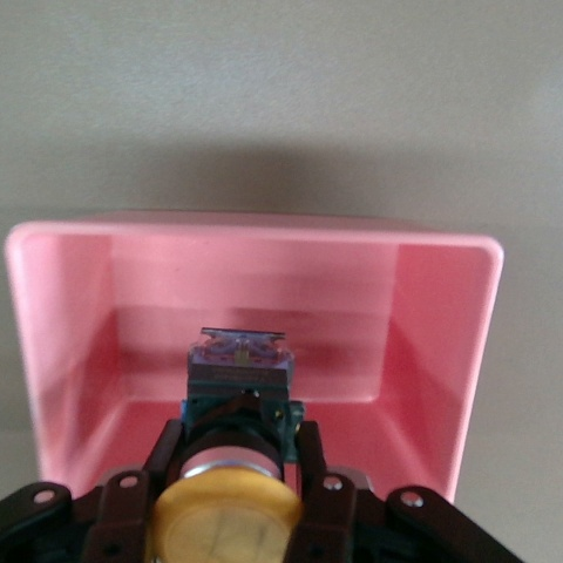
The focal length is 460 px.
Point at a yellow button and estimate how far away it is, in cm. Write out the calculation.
Position in the image: (226, 515)
Edges: (153, 514), (299, 514)
Size in the image = 299 - 153 = 146 px
True size ~ 3.4 cm
Distance from the camera = focal length * true size / size in the image = 460 * 3.4 / 146 = 10.7 cm
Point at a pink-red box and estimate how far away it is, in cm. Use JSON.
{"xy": [382, 304], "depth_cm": 21.8}
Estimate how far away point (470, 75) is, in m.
0.191
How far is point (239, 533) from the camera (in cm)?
10.3
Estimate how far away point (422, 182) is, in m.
0.203
